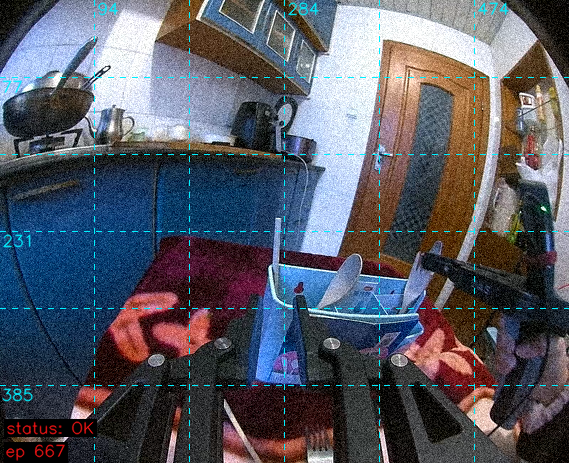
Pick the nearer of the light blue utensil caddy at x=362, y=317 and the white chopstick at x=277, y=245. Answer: The light blue utensil caddy.
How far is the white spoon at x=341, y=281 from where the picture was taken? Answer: About 20.1 centimeters.
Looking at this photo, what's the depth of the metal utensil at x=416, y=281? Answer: About 22.5 centimeters.
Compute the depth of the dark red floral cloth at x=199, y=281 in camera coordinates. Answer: About 33.3 centimeters.
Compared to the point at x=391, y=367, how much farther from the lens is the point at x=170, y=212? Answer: About 47.1 centimeters.
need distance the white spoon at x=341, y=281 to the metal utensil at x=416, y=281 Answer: About 10.9 centimeters.
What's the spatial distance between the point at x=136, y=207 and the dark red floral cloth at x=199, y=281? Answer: About 26.9 centimeters.
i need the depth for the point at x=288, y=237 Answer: About 139.4 centimeters.
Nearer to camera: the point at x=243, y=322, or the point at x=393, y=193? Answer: The point at x=243, y=322.
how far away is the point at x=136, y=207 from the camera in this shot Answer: About 43.0 centimeters.
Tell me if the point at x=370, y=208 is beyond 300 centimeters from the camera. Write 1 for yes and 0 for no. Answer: 0
